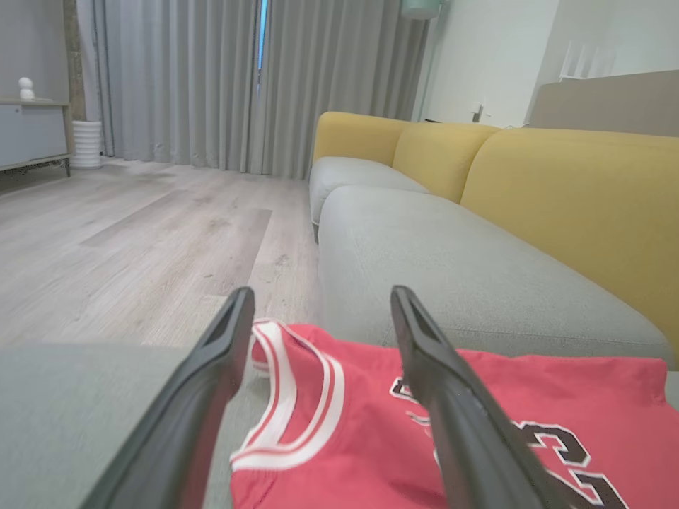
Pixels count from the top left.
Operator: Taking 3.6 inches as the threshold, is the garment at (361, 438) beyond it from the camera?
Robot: Yep.
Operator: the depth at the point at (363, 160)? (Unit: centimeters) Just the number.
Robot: 242.8
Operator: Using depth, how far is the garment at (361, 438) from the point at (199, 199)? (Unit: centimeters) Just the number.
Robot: 228.2
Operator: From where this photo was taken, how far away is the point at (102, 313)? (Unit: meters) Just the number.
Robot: 0.941
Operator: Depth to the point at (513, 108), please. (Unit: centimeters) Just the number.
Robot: 179.5
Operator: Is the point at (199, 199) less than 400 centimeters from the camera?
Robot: Yep.
